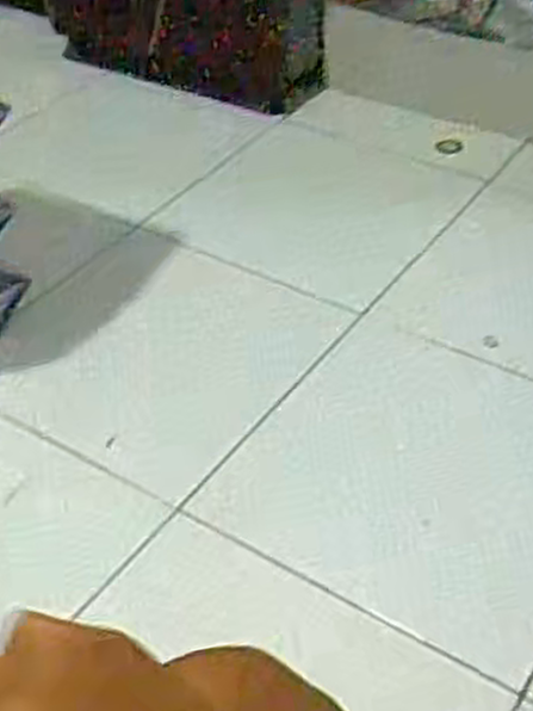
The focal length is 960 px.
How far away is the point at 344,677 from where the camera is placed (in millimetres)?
978

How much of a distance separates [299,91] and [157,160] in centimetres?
28.1

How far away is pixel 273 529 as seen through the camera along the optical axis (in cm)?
112.0

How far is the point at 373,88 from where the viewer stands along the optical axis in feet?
5.876

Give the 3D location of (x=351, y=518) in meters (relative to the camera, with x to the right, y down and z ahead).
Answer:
(0.097, 0.186, 1.102)

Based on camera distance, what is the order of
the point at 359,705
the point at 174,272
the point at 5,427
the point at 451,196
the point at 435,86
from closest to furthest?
the point at 359,705 → the point at 5,427 → the point at 174,272 → the point at 451,196 → the point at 435,86

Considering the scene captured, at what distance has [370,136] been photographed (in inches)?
61.52

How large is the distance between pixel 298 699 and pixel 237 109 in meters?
1.223

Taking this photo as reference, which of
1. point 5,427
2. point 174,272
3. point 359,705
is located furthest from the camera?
point 174,272

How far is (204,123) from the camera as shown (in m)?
1.555

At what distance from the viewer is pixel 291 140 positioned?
1.580 meters

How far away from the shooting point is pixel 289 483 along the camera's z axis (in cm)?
112.6

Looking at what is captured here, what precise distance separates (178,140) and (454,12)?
0.590 metres

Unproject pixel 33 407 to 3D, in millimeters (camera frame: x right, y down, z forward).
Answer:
(-278, 62, 1156)

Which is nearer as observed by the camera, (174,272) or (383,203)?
(174,272)

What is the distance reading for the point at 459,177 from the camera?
154.3 centimetres

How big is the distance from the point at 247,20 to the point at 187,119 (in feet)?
0.636

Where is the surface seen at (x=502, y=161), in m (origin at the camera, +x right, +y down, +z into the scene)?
(0.383, -0.314, 1.556)

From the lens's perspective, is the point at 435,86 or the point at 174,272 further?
the point at 435,86

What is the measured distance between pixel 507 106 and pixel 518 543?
2.990 feet

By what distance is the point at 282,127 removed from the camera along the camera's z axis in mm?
1586

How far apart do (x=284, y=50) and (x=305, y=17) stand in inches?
4.01
